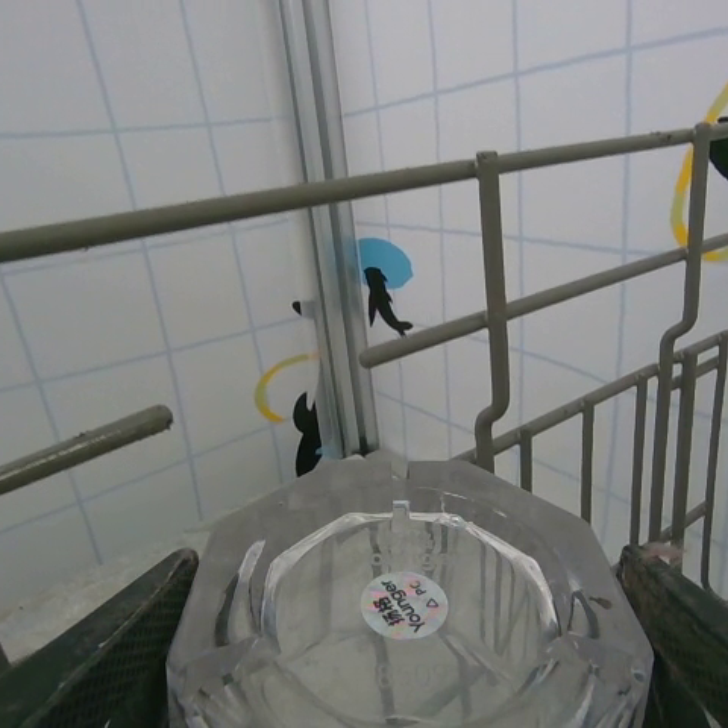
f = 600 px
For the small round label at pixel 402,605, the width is 0.5 in.
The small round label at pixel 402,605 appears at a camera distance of 3.4 in.
